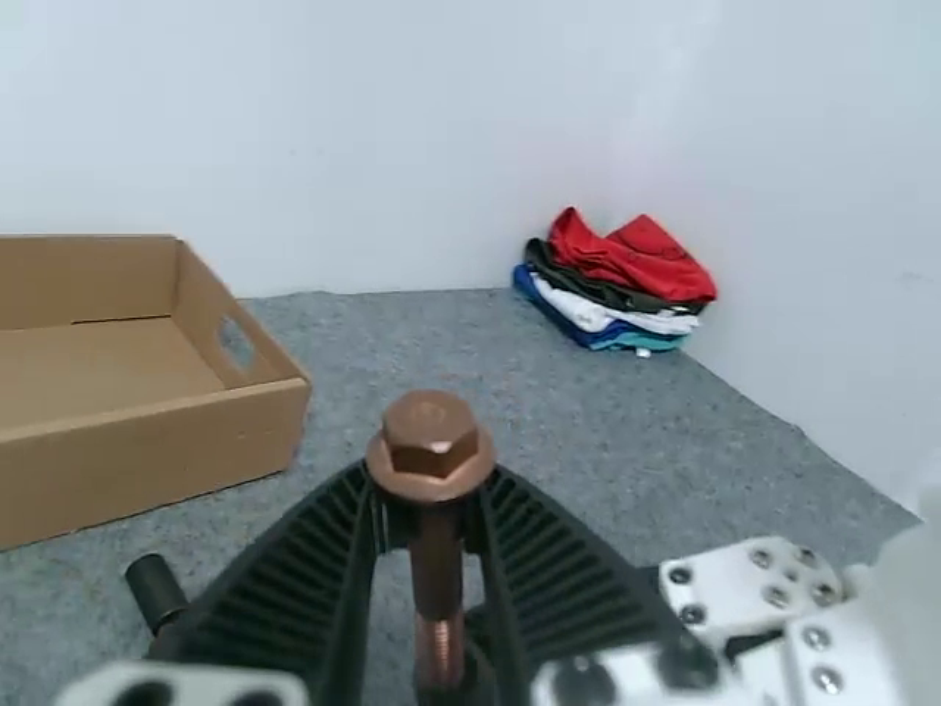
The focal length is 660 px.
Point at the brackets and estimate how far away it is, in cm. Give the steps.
Location: (721, 593)
Edges: (739, 543), (763, 631)
Size in pixels = sqrt((763 - 739)^2 + (631 - 543)^2) = 91 px
True size: about 2.1 cm
Depth = focal length * true size / size in pixels = 660 * 2.1 / 91 = 15.2 cm
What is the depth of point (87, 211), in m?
0.470
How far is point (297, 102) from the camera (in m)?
0.517
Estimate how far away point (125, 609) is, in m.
0.299
